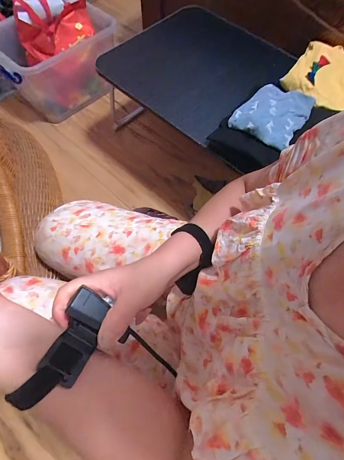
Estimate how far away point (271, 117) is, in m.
0.658
